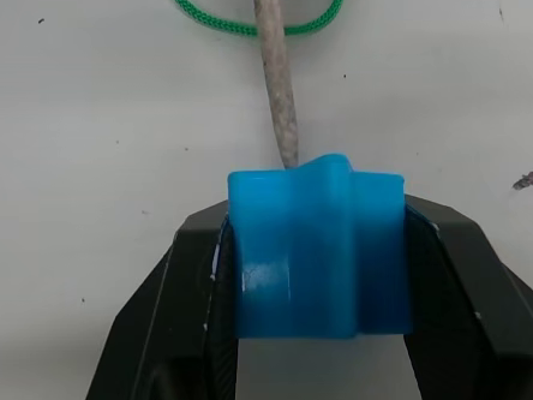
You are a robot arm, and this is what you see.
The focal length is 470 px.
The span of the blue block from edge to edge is 1.1 inches.
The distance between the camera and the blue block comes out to 3.0 inches.
